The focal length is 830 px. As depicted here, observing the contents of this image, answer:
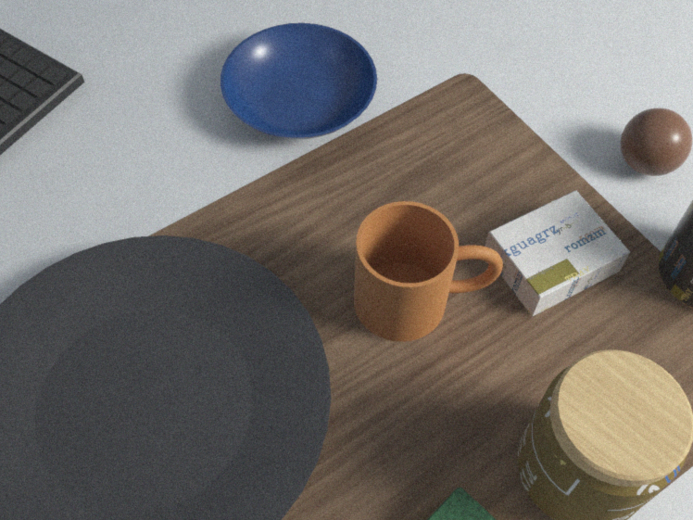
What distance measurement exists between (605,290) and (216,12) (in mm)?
456

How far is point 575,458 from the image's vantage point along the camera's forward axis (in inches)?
18.98

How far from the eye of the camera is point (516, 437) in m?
0.59

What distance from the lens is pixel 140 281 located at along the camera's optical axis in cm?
64.2

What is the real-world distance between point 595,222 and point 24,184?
0.47 metres

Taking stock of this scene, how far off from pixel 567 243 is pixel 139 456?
1.159 ft

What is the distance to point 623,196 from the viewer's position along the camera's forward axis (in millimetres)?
706

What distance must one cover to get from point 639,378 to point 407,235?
8.00 inches

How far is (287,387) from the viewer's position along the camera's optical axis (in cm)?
59.5

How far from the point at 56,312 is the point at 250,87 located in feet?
0.88

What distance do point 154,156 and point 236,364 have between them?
217 mm

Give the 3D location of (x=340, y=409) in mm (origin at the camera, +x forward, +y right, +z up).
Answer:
(600, -4, -107)

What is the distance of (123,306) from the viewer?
0.64m

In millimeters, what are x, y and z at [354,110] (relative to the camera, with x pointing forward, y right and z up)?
(731, 7, 131)

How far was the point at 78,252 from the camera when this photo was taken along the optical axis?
0.64 meters

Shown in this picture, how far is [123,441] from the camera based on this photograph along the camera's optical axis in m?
0.58

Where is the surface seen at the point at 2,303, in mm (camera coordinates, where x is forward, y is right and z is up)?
(617, -256, -32)

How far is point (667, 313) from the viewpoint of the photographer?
646 mm
